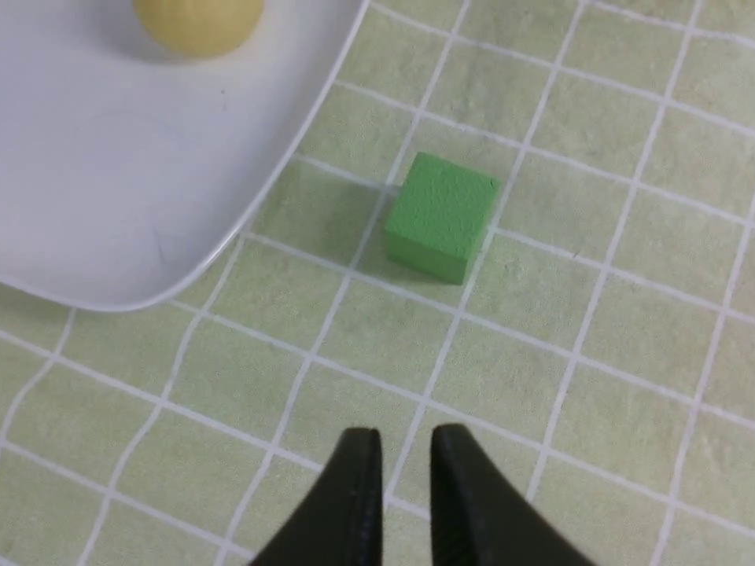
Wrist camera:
Question: Is it false or true that the yellow bun seen at (200, 28) lies on the side of the cube seen at (438, 221) opposite the left? Answer in JSON.
Answer: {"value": "false"}

Question: Seen from the camera, is the motion right or left when the hand shifts sideways from where the cube seen at (438, 221) is to where the yellow bun seen at (200, 28) is? Answer in JSON.
Answer: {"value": "left"}

